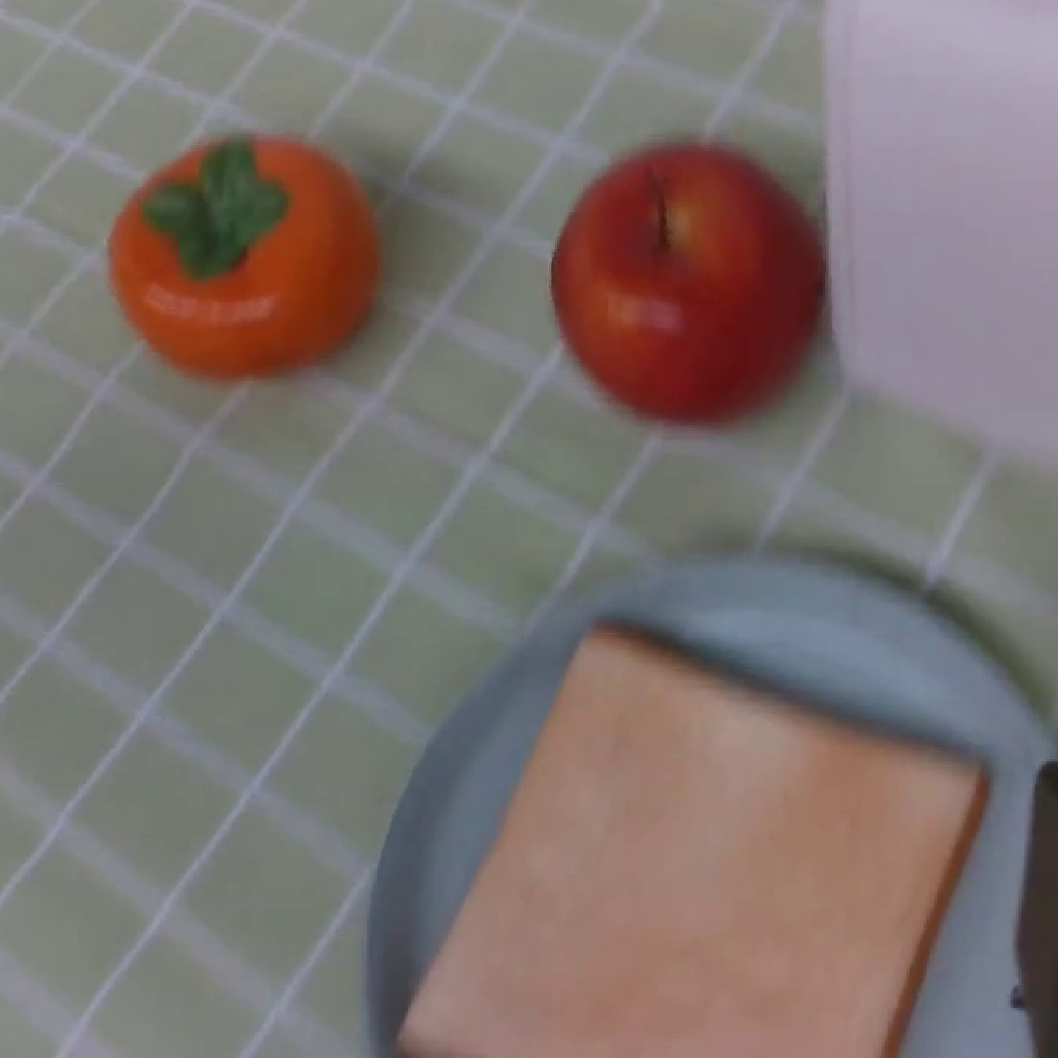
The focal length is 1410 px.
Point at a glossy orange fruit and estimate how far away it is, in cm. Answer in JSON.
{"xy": [245, 238], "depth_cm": 46.9}
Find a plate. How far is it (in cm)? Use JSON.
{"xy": [791, 624], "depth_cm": 40.7}
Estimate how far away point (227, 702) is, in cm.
46.0
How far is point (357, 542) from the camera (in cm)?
47.3
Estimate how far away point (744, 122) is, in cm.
50.3
